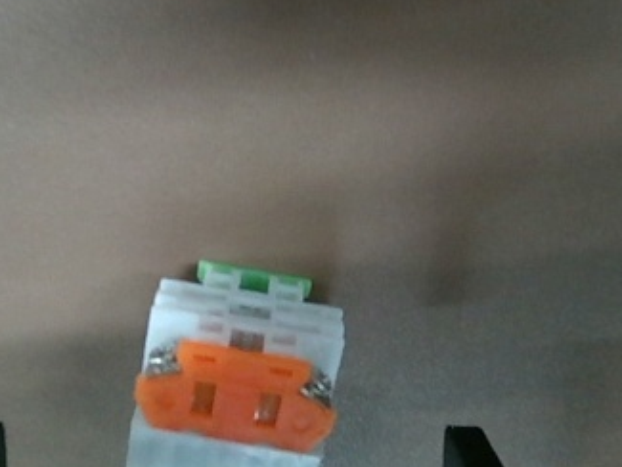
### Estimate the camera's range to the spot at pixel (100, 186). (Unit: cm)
Approximately 14.8 centimetres.

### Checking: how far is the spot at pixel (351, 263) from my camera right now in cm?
About 15.7 centimetres from the camera.

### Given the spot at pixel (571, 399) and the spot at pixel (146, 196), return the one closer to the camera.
Looks like the spot at pixel (146, 196).

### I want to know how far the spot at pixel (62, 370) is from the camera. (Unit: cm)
About 17.0 centimetres from the camera.

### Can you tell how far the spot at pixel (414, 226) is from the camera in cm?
About 15.3 centimetres.

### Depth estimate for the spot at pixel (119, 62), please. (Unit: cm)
It's 13.6 centimetres away.

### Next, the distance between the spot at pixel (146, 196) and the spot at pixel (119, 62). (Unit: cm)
2.8 centimetres or so.

